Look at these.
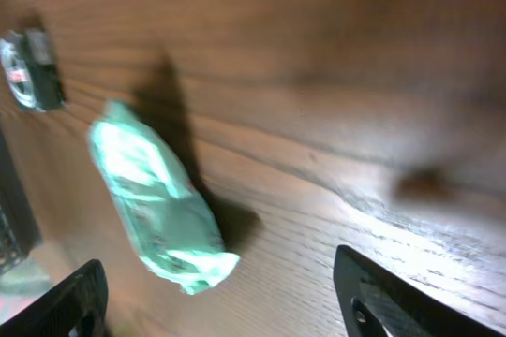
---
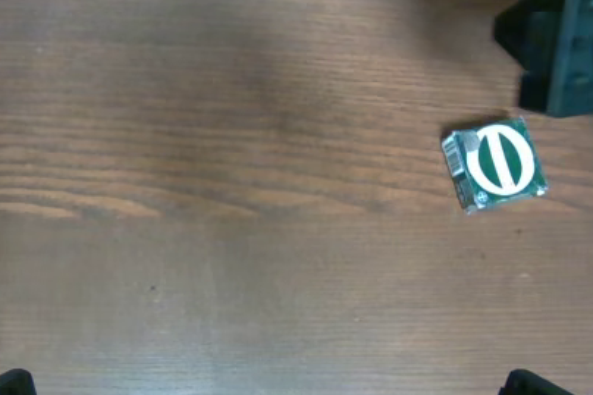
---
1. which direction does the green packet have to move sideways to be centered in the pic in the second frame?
left
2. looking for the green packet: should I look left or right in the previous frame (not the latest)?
left
